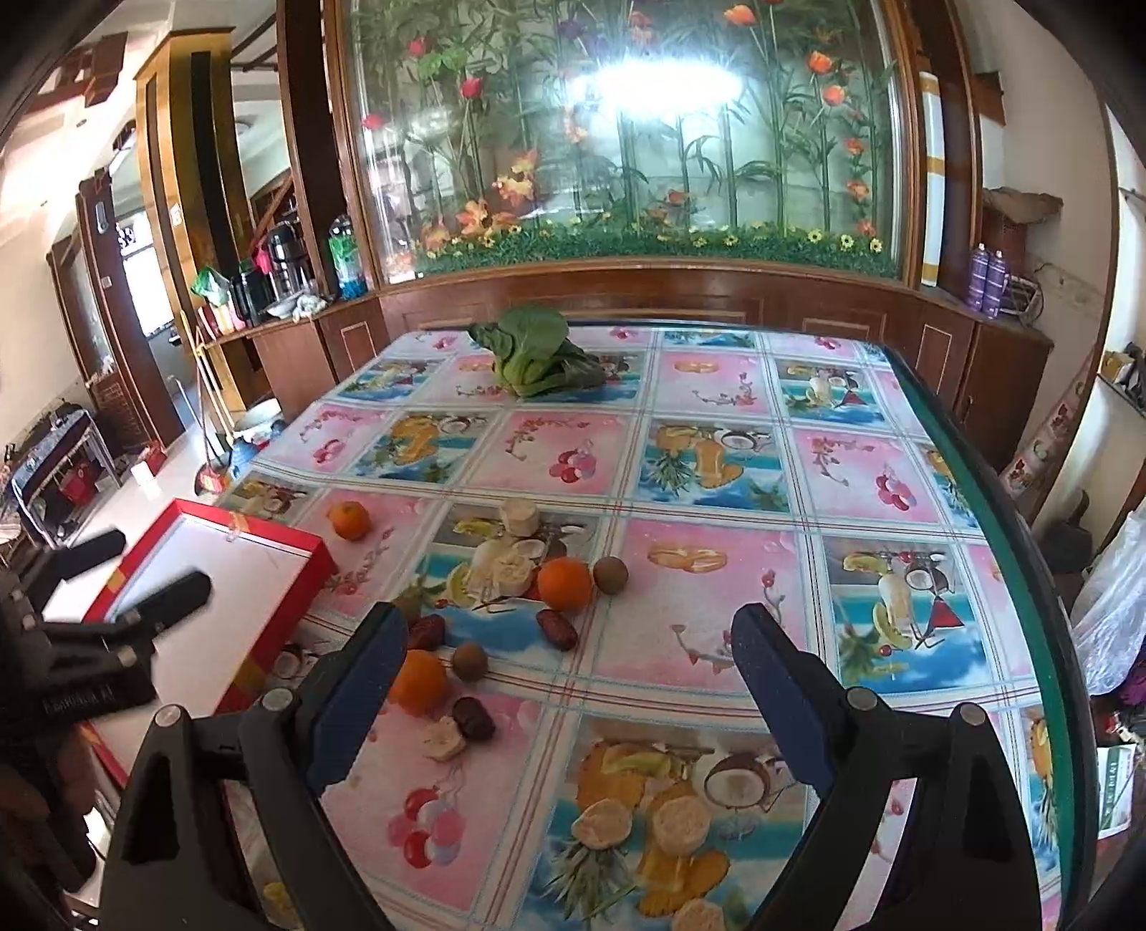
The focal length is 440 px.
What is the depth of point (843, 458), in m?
0.34
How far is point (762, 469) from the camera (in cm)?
34.4
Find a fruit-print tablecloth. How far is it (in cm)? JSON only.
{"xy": [716, 458], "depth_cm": 36.3}
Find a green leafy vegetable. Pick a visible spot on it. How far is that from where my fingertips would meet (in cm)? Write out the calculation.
Where the fingertips would meet: pixel (571, 605), depth ≈ 12.9 cm
Green leafy vegetable: pixel (533, 351), depth ≈ 44.8 cm
Ahead = object depth − fingertip depth = 44.8 − 12.9 = 31.9 cm
Right of the fingertips ≈ -3.7 cm
Down from the fingertips ≈ -17.6 cm
Straight-line distance = √(ahead² + right² + down²) = √(31.9² + (-3.7)² + (-17.6)²) = 36.6 cm
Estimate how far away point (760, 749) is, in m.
0.18
